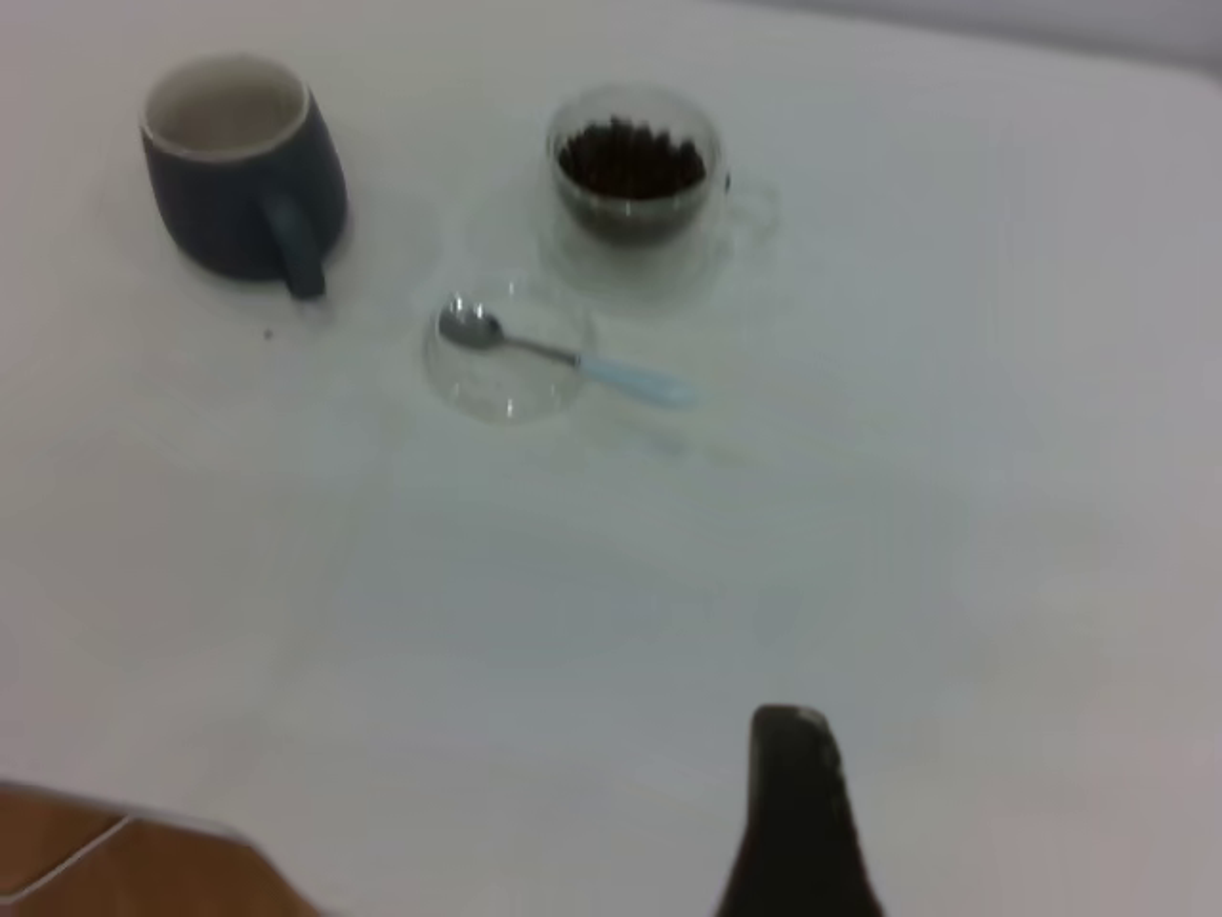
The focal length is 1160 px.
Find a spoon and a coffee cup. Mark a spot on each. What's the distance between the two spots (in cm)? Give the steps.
Spoon: pixel (468, 325), depth ≈ 59.2 cm
Coffee cup: pixel (239, 151), depth ≈ 52.9 cm
Offset in the image plane ≈ 11.9 cm
Depth offset = 59.2 - 52.9 = 6.3 cm
Distance = √(offset in the image plane² + depth offset²) = √(11.9² + 6.3²) = 13.5 cm
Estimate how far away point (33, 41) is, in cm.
69.6
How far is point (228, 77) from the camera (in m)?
0.569
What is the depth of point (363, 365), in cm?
57.8
